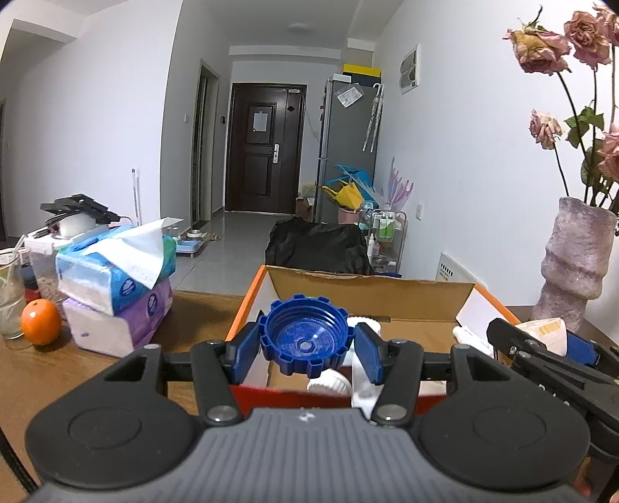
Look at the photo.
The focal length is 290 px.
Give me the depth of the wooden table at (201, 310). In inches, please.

roughly 15.6 inches

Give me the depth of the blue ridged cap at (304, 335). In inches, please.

roughly 6.3 inches

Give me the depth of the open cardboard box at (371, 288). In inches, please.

roughly 15.7 inches

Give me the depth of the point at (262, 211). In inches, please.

roughly 178.9 inches

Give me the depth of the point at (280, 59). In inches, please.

roughly 144.7 inches

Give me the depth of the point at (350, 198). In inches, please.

roughly 94.5 inches

